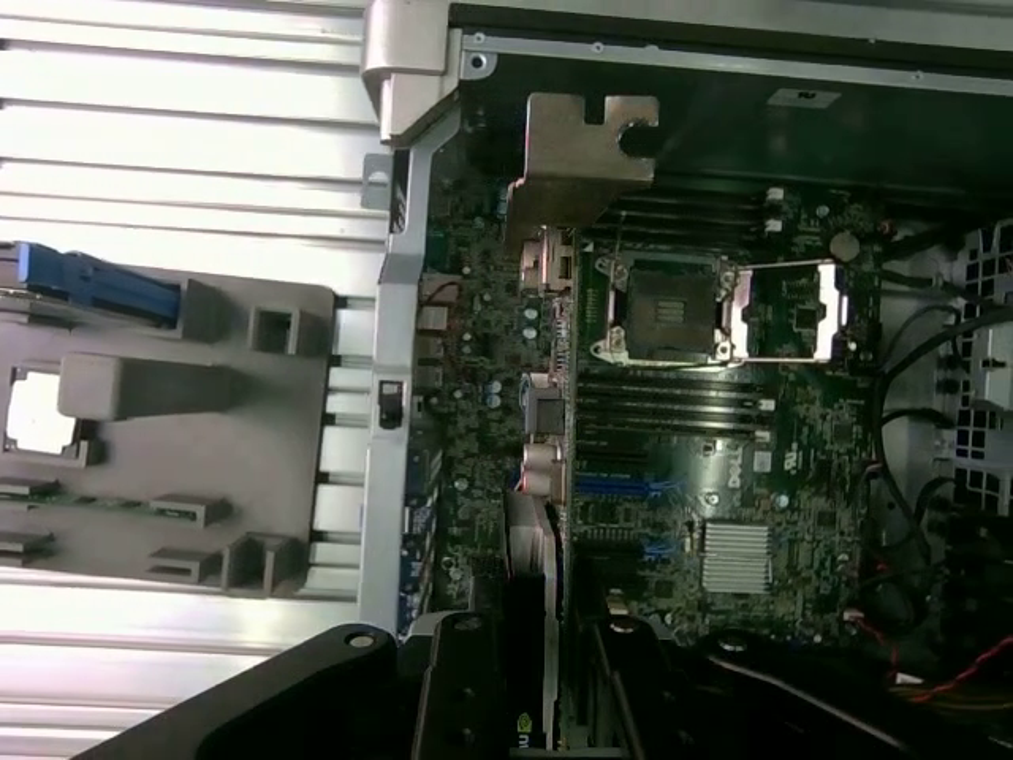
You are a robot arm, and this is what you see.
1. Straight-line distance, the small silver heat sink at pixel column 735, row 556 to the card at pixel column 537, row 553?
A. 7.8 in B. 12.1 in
B. 12.1 in
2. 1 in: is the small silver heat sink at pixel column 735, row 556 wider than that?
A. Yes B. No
A. Yes
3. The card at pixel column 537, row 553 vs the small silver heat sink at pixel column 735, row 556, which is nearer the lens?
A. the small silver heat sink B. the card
B. the card
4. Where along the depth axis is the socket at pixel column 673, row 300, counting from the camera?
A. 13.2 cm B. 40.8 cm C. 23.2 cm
B. 40.8 cm
